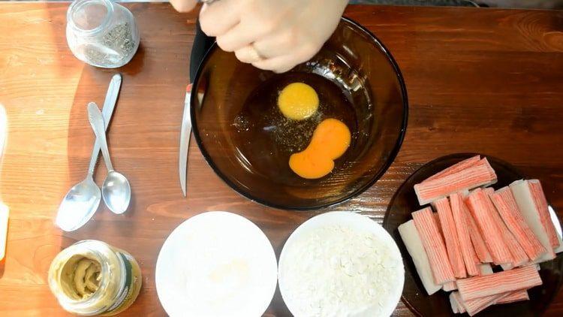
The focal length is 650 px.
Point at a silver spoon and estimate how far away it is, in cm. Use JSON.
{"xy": [86, 188], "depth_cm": 76.4}
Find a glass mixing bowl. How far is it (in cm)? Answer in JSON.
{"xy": [275, 138], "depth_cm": 77.5}
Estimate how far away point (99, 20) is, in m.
0.769
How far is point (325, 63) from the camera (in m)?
0.792
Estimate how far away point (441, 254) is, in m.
0.724
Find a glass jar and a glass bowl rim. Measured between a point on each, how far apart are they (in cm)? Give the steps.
Glass jar: pixel (94, 279), depth: about 69.0 cm
Glass bowl rim: pixel (316, 206), depth: about 70.3 cm
Gap in the image plane: about 24.9 cm
Depth gap = 70.3 - 69.0 = 1.3 cm
Total distance = sqrt(gap in the image plane^2 + depth gap^2) = sqrt(24.9^2 + 1.3^2) = 24.9 cm
